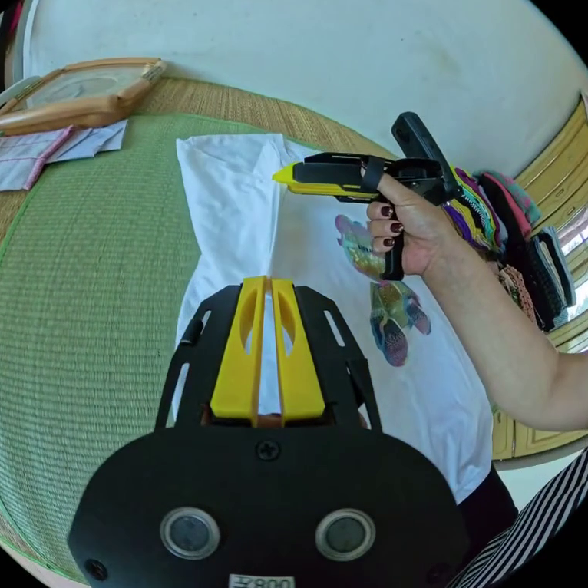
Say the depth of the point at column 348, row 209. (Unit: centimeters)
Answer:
36.2 cm
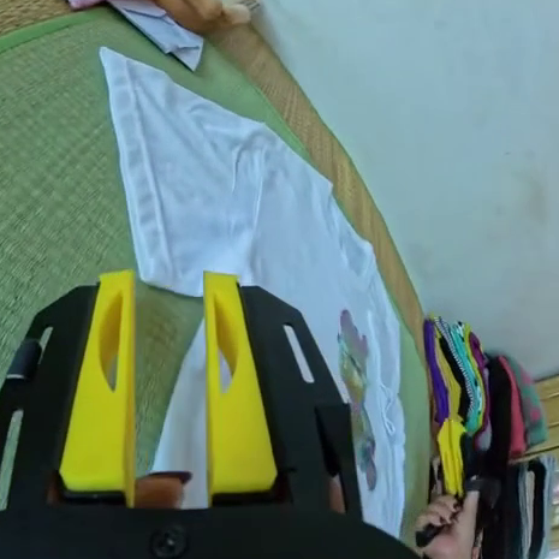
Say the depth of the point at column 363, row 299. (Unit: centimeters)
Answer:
56.7 cm
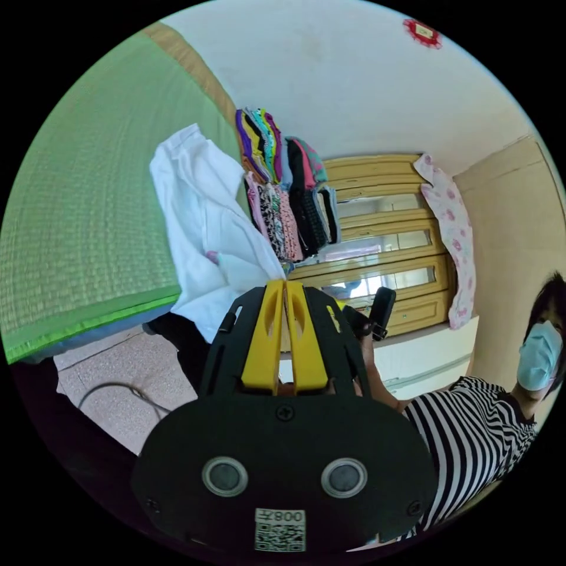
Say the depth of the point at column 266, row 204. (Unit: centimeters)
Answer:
61.5 cm
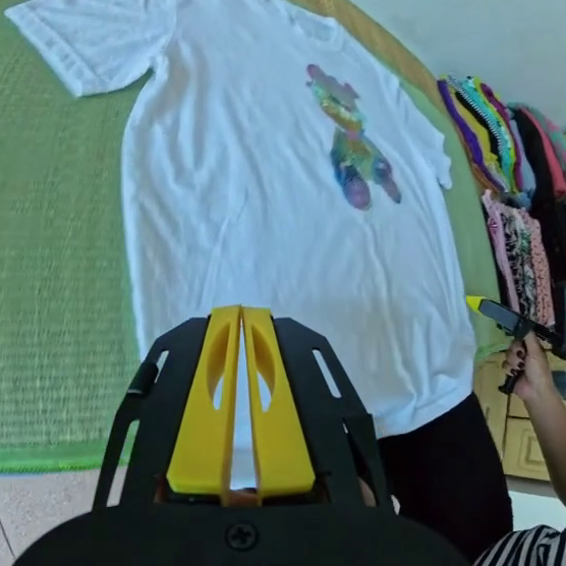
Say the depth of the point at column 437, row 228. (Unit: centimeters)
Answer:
47.6 cm
